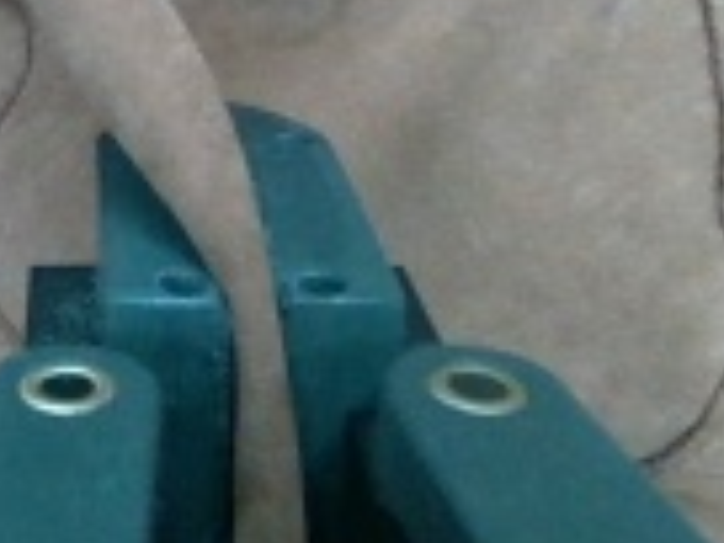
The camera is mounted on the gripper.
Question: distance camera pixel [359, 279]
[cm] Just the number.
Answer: 8.6

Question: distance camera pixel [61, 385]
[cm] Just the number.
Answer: 7.4

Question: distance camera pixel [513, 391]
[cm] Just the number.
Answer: 7.8

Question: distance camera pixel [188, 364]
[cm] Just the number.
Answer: 8.2

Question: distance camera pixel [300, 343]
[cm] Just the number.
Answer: 8.4

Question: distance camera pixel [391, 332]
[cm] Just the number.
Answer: 8.5

